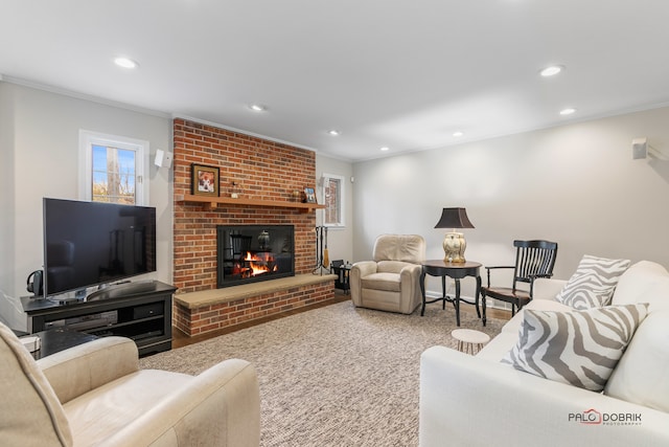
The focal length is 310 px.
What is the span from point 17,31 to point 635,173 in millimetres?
5258

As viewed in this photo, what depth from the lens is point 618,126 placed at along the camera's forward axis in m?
3.31

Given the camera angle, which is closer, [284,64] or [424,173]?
[284,64]

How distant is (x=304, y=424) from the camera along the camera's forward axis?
5.76 feet

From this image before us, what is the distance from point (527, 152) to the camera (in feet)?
12.8

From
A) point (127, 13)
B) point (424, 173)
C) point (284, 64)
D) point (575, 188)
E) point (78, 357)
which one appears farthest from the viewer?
point (424, 173)

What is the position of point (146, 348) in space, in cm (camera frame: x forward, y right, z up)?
(269, -161, -107)

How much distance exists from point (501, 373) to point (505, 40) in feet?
6.56

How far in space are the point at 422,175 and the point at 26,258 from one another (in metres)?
4.66

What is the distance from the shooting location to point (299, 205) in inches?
174

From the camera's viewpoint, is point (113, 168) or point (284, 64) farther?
point (113, 168)

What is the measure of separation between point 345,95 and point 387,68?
0.60 metres

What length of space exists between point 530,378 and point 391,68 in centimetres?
218

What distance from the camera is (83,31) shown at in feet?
6.36

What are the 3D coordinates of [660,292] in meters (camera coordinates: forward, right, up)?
(1.50, 1.56, -0.33)

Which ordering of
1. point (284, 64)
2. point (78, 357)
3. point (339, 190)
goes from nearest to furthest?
1. point (78, 357)
2. point (284, 64)
3. point (339, 190)

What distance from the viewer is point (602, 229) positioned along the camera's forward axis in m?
3.41

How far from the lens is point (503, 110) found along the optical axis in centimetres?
327

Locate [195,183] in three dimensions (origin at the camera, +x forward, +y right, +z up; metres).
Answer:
(3.58, -1.58, 0.45)

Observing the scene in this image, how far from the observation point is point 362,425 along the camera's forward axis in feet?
5.74

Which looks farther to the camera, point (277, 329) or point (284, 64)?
point (277, 329)

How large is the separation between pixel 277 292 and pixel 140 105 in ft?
8.30

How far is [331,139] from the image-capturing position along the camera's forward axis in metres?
4.43
